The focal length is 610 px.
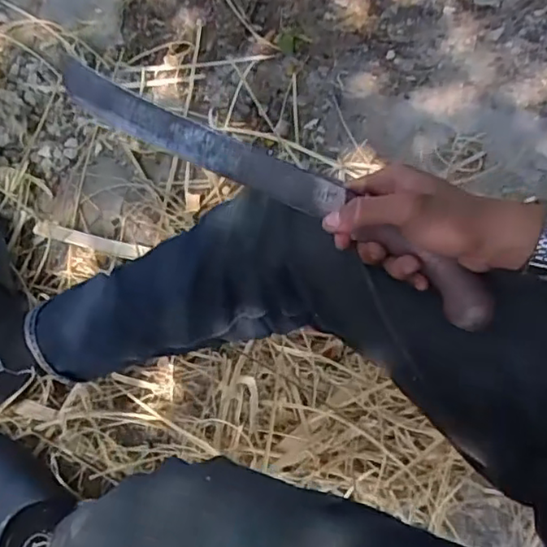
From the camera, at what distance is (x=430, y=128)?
99.1cm

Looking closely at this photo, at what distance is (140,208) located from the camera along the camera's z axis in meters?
0.920

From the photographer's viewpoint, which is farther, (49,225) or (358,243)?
(49,225)

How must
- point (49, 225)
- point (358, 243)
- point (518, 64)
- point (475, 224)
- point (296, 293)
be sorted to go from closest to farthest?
point (475, 224) < point (358, 243) < point (296, 293) < point (49, 225) < point (518, 64)

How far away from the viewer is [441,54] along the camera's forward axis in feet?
3.473

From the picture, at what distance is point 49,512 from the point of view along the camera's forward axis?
69.0 centimetres

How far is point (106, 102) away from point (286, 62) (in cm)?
58.2

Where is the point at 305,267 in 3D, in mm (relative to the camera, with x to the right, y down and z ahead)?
(27, -5, 515)

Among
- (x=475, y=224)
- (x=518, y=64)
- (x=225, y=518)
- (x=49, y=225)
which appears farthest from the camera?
(x=518, y=64)

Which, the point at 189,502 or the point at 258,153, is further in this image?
the point at 258,153

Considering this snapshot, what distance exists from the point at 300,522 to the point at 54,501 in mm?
516

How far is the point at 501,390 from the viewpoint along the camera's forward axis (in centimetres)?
48.5

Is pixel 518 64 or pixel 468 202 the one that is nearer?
pixel 468 202

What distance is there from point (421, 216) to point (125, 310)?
35.1 cm

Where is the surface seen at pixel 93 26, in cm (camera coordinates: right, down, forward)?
(-31.5, -43.4, 108.1)

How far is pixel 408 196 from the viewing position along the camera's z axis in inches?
16.86

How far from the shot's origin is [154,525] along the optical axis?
0.877ft

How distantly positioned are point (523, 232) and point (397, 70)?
2.319ft

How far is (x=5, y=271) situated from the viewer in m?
0.878

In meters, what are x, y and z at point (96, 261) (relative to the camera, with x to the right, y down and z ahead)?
(-0.257, -0.018, 0.891)

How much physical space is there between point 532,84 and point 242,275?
0.722 meters

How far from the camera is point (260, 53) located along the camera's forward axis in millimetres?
1047

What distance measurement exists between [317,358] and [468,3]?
2.416 ft
